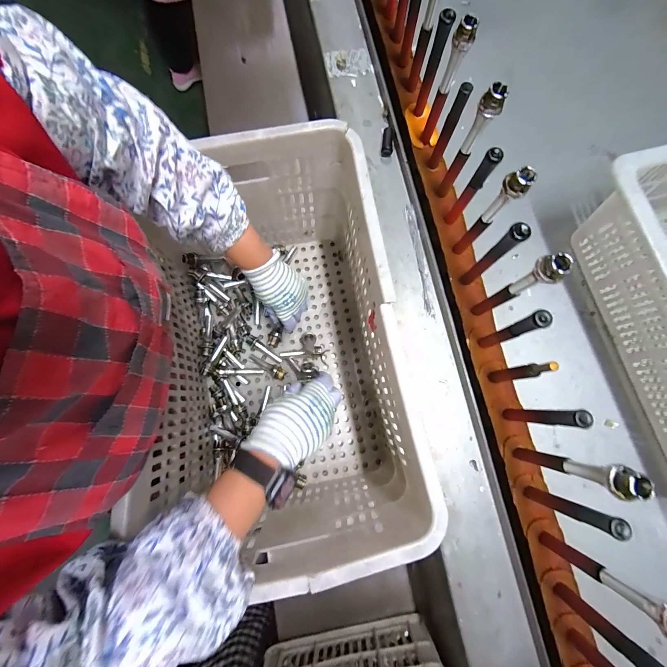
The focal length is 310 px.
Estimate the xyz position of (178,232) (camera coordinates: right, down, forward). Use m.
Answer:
(-0.193, -0.126, 0.381)

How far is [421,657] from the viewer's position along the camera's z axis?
474 mm

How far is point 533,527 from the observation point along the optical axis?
1.310 ft

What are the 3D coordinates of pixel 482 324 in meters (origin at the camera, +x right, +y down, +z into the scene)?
(0.217, -0.013, 0.445)

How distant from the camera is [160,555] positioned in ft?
0.855

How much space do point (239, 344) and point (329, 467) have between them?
0.976 ft

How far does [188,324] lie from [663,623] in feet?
2.175

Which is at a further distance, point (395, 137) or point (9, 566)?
point (395, 137)

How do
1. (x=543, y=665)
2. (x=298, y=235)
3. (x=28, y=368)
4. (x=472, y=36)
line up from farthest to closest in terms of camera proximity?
(x=298, y=235) → (x=543, y=665) → (x=472, y=36) → (x=28, y=368)

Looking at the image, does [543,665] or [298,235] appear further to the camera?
[298,235]

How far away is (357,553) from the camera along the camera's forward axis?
1.064 feet

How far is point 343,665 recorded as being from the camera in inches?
19.11

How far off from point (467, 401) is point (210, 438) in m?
0.458

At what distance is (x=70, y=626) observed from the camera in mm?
207

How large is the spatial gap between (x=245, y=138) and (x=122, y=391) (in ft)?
1.167

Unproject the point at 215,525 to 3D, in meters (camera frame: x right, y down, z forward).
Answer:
(-0.109, 0.177, 0.282)

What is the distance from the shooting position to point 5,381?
0.156 metres

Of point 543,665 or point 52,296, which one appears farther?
point 543,665

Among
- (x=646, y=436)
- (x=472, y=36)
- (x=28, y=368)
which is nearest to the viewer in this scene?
(x=28, y=368)

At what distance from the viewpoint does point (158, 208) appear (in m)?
0.383

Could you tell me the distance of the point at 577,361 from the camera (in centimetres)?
46.3

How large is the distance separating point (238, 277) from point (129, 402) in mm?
436

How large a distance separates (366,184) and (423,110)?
240 millimetres
